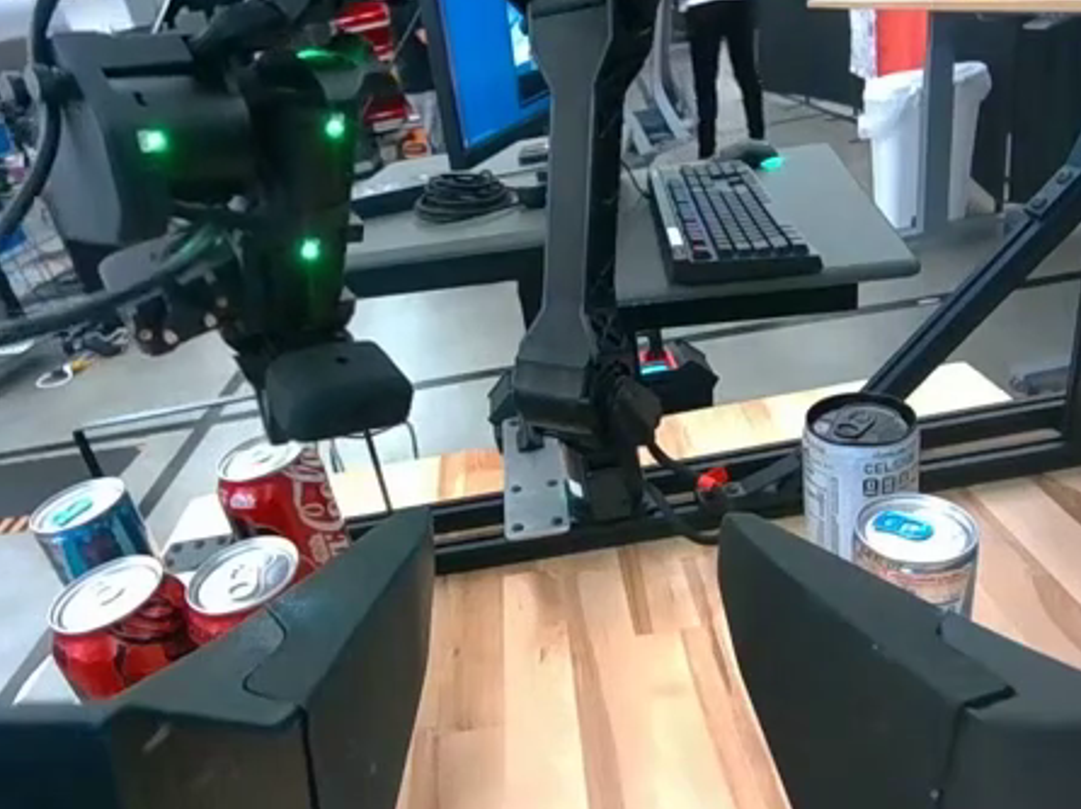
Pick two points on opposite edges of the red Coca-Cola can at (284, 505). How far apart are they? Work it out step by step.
Physical size ≈ 6.1 cm
Opposite edges: (231, 525), (331, 488)
Size in the image = √((331 - 231)² + (525 - 488)²) = 107 px
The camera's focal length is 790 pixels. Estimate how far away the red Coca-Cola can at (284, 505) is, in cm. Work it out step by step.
Depth = focal length · physical size / size in the image = 790 · 6.1 / 107 = 45.0 cm
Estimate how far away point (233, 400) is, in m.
3.150
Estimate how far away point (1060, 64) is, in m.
2.759
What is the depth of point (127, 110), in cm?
28.2
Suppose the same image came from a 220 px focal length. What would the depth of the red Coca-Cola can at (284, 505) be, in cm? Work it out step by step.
Depth = focal length · physical size / size in the image = 220 · 6.1 / 107 = 12.5 cm
